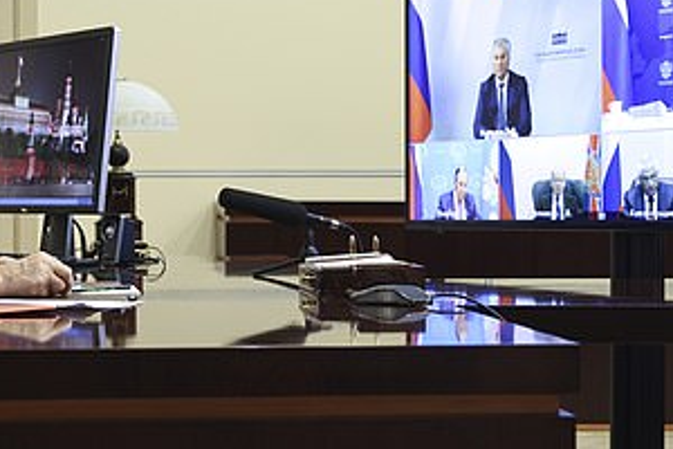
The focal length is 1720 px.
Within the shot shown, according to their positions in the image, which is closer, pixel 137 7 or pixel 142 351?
pixel 142 351

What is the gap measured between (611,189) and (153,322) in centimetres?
115

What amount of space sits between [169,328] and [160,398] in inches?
11.0

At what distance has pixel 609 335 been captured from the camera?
2.31m

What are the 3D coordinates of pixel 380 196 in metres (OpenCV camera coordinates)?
(0.15, -0.10, 6.15)

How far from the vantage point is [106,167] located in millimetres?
3588

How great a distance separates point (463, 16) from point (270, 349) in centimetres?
171

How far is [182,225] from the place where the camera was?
20.0 ft

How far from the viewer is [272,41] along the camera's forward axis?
6081 millimetres

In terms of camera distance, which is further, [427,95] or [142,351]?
[427,95]

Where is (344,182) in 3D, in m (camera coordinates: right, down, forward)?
(0.03, -0.15, 6.12)

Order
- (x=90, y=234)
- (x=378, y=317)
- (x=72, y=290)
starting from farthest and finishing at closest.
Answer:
(x=90, y=234)
(x=72, y=290)
(x=378, y=317)

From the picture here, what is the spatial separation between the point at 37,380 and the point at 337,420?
28 centimetres

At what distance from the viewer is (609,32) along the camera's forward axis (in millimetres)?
2908

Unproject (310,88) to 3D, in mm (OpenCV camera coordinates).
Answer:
(-91, -480, 6100)

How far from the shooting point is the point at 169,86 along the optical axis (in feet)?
19.8

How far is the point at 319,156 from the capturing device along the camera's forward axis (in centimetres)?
610

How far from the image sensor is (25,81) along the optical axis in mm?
3850

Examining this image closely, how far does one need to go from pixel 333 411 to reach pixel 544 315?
0.68 meters

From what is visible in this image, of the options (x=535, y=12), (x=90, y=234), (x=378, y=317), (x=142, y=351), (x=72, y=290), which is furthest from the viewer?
(x=90, y=234)

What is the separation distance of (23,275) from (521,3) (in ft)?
3.75

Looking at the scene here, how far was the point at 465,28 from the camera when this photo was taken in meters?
3.22

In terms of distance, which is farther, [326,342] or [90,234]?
[90,234]
